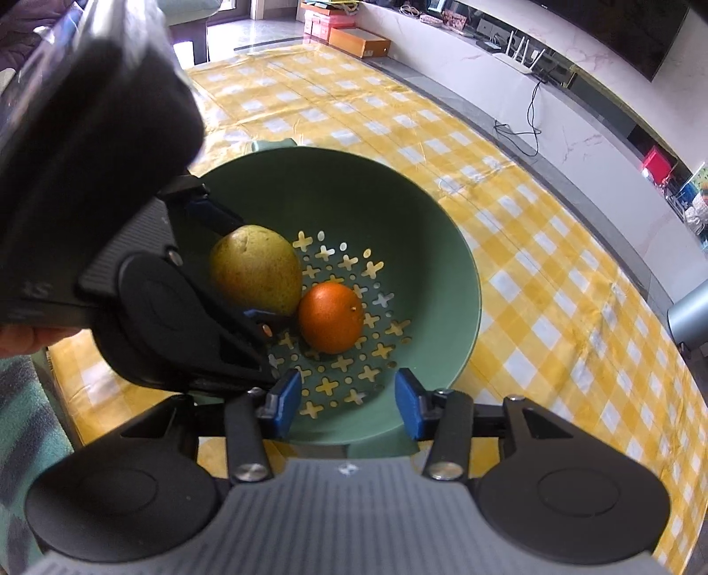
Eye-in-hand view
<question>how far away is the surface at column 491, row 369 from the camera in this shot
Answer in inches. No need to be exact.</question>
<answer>Roughly 10 inches from the viewpoint.</answer>
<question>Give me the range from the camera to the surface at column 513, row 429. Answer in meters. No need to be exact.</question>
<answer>I'd say 0.07 meters.</answer>
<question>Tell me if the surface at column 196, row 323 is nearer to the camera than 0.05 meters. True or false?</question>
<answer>False.</answer>
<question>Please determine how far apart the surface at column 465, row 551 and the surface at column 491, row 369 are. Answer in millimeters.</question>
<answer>Best guess: 242 millimeters.</answer>
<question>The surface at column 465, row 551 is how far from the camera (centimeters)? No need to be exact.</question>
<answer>Looks like 4 centimeters.</answer>
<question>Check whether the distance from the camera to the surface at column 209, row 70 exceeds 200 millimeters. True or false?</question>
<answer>True.</answer>
